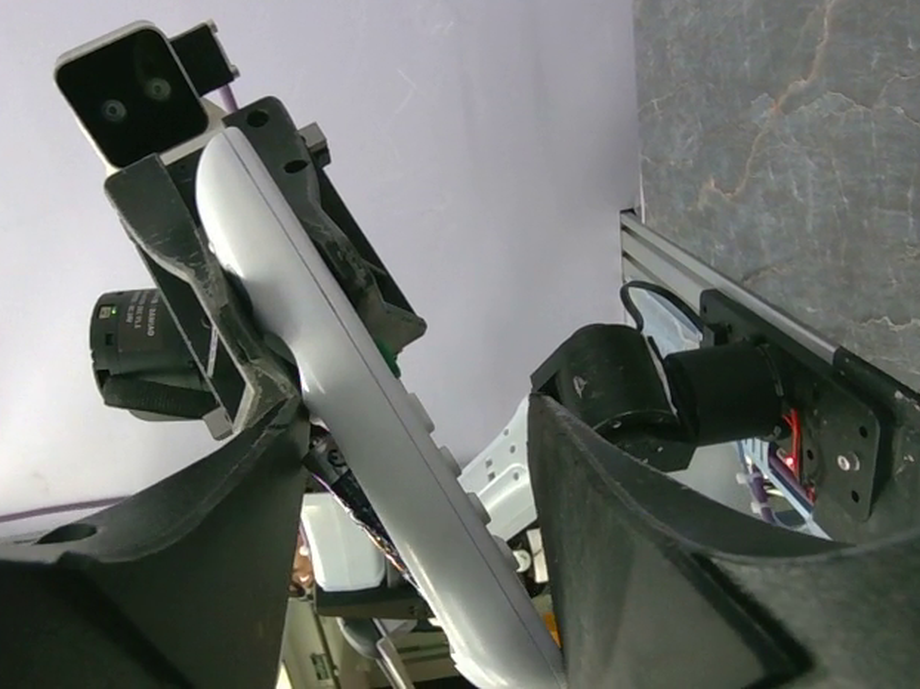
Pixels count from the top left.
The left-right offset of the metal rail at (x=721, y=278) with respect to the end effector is 8.7 in right.
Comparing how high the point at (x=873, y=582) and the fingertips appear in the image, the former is lower.
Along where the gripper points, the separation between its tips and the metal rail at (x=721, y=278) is 9.8 in.
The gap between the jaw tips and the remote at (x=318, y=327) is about 1.3 in.
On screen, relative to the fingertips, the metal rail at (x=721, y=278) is higher.
